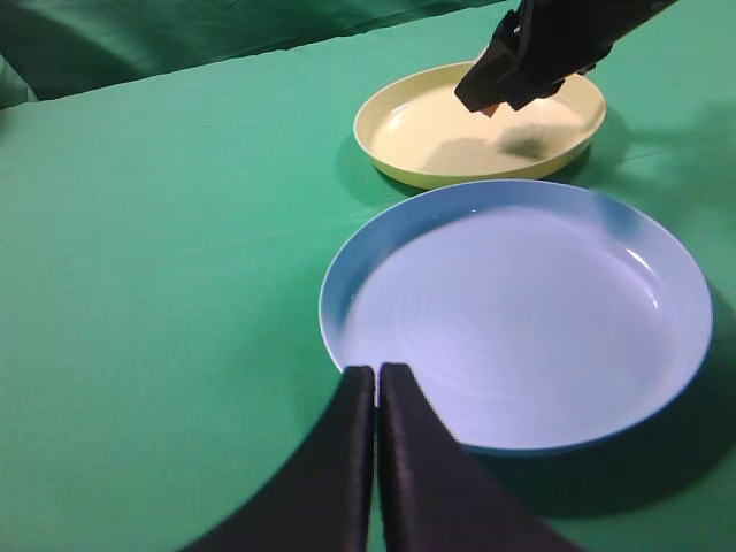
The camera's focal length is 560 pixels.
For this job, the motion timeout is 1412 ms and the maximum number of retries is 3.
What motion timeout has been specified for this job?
1412 ms
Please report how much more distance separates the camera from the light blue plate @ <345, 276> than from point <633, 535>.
114mm
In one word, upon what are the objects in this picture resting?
Table
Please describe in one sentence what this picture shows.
A blue plate and a pale yellow plate rest on a green surface, with dark gripper jaws at the bottom edge and another black gripper-like device above the yellow plate.
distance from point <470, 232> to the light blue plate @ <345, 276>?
91mm
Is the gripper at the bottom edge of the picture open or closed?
It appears closed.
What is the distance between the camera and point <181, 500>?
260mm
